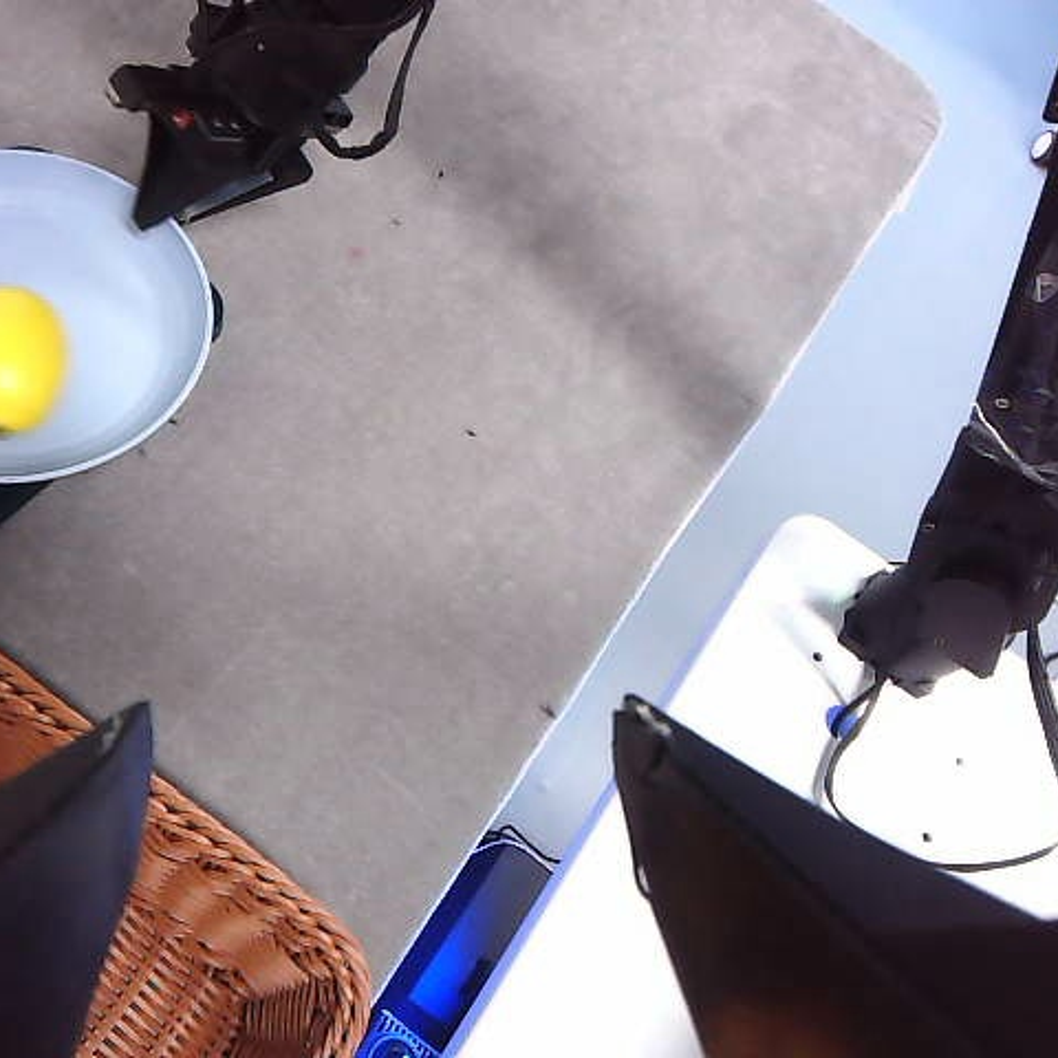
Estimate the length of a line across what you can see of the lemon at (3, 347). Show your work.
True size ≈ 7.5 cm
Opposite edges: (3, 287), (3, 435)
Size in pixels = 435 - 287 = 148 px
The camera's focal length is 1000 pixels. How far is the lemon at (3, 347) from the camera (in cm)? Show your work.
Distance from the camera = focal length · true size / size in pixels = 1000 · 7.5 / 148 = 50.7 cm
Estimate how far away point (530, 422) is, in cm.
59.0
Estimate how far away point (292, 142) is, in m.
0.512
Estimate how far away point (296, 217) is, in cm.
61.4
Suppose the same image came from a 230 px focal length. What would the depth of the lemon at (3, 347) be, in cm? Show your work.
Distance from the camera = focal length · true size / size in pixels = 230 · 7.5 / 148 = 11.7 cm
